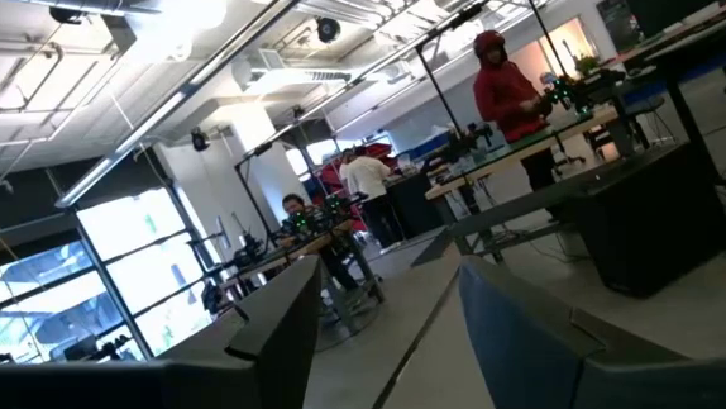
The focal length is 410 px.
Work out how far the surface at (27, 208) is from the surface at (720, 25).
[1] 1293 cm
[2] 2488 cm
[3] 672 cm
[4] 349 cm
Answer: 3
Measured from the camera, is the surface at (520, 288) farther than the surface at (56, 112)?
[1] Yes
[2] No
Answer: 2
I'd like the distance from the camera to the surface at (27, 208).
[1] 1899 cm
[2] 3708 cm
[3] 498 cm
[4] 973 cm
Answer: 3
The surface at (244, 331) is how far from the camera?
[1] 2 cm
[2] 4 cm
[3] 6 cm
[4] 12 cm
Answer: 3
